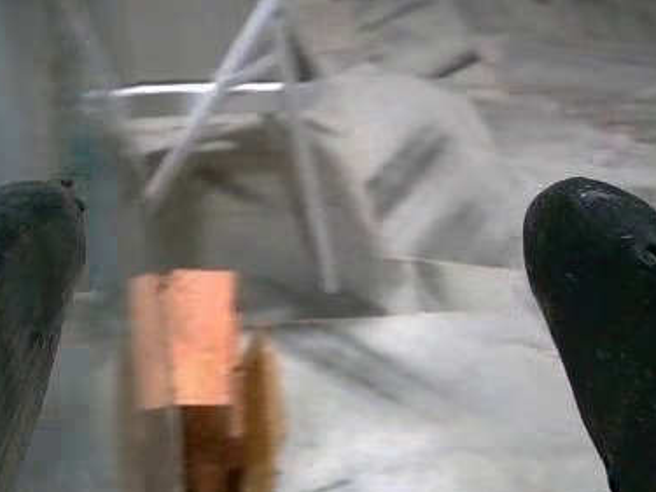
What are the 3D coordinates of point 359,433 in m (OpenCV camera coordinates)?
(0.041, 0.255, 1.015)

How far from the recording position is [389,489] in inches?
37.93

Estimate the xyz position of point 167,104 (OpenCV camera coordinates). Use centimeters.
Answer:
(-20.6, -18.1, 88.6)

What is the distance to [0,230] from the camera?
7.5 cm

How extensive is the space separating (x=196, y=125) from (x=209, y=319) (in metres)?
0.245

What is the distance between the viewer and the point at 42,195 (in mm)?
87

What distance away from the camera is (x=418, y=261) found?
4.195 ft

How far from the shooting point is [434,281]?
124.6cm

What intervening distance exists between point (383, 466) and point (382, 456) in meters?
0.015

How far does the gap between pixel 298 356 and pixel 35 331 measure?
1023 mm

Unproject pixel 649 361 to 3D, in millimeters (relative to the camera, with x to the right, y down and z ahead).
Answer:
(34, 12, 79)

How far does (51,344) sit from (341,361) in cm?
102.3

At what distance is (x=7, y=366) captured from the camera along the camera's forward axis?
74 mm

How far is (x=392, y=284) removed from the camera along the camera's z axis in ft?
4.040

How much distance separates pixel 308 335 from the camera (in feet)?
3.703

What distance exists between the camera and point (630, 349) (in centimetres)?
8.3
